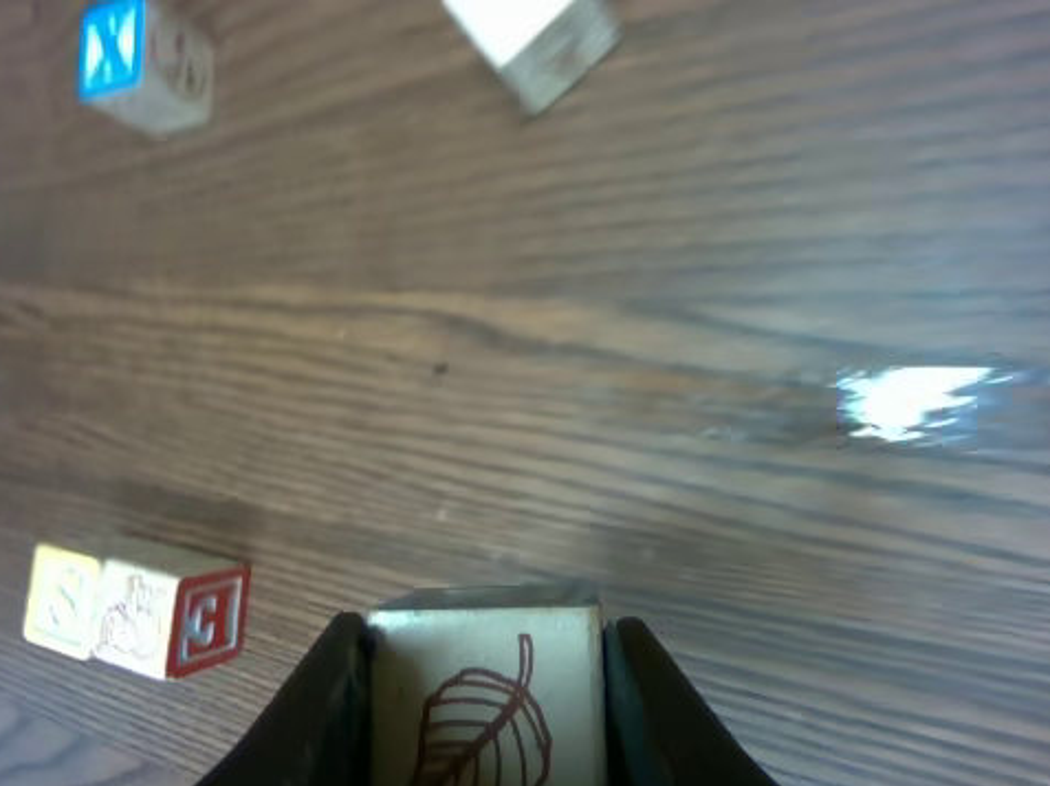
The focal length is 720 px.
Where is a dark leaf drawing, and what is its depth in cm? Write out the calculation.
Position in the image: (483, 738)
Opposite edges: (423, 713), (542, 713)
Size in pixels = 542 - 423 = 119 px
Real size: about 1.4 cm
Distance from the camera = focal length * real size / size in pixels = 720 * 1.4 / 119 = 8.5 cm
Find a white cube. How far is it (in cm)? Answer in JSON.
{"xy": [146, 53], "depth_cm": 23.0}
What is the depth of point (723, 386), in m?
0.179
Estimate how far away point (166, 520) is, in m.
0.246
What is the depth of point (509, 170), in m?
0.208
